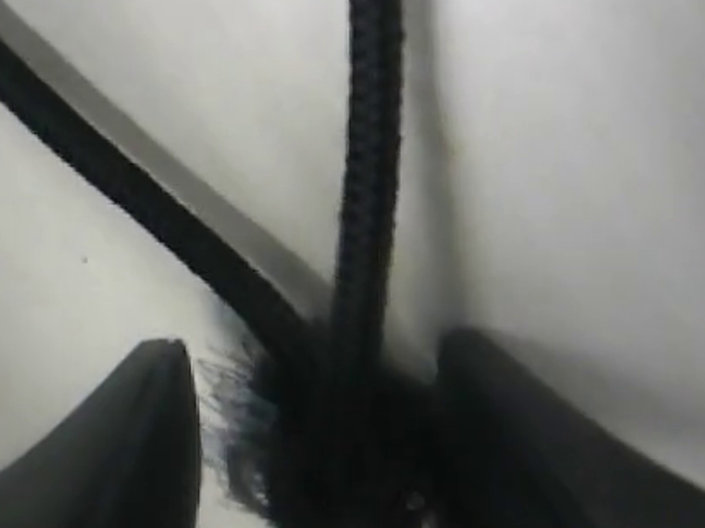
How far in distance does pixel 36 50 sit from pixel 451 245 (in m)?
0.07

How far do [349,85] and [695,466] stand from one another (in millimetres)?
67

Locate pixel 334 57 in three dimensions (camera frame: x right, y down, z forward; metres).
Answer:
(-0.002, -0.027, 0.109)

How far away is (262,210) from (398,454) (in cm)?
4.4

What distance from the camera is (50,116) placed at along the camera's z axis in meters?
0.13

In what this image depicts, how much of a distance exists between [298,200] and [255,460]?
5.1cm

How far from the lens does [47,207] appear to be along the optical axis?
136 millimetres

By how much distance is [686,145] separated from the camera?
0.10 meters

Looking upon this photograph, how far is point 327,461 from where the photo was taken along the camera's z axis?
0.440 ft

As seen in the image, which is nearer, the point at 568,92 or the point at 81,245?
the point at 568,92

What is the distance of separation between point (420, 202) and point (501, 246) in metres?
0.01

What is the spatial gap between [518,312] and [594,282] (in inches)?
0.43

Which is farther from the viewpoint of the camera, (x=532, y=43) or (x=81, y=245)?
(x=81, y=245)

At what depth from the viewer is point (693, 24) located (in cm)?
9.1

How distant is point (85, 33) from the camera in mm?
122

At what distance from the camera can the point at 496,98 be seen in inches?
4.01

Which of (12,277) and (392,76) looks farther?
(12,277)

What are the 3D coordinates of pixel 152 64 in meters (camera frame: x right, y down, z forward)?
(-0.029, -0.029, 0.119)

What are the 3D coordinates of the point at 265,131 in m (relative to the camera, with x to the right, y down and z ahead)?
(-0.012, -0.018, 0.116)

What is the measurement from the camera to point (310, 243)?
124mm

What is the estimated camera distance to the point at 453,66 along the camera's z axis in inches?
4.11
